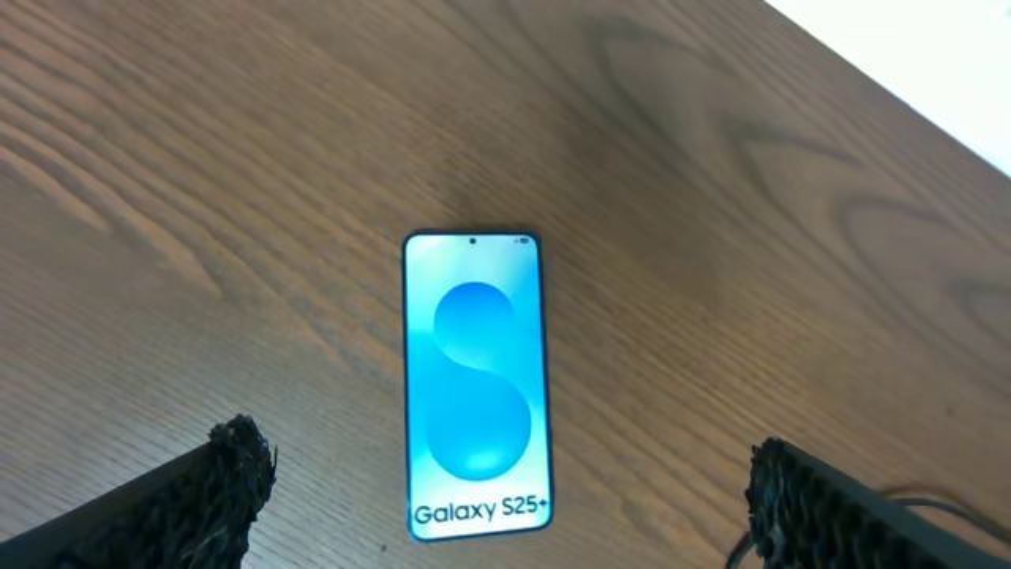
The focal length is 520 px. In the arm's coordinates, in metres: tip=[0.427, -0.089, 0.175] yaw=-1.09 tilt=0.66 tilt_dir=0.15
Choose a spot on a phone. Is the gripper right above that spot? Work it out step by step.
Phone: at (476, 345)
Spot straight below the gripper: (423, 402)
Offset right in the image: about 0.026 m
Offset up in the image: about 0.030 m
Image right, in the arm's axes = (cos(yaw), sin(yaw)) = (cos(-1.09), sin(-1.09)) = (0.462, -0.887)
Image up, in the arm's axes = (-sin(yaw), cos(yaw)) = (0.887, 0.462)
Move = offset right * image right + offset up * image up = 0.026 * (0.462, -0.887) + 0.030 * (0.887, 0.462) = (0.039, -0.009) m
Goal = tip + move = (0.427, -0.089) + (0.039, -0.009) = (0.466, -0.098) m
Distance to move = sqrt(0.039^2 + (-0.009)^2) = 0.040 m
Lined up (within 0.02 m)? 0.040 >= 0.02, so no
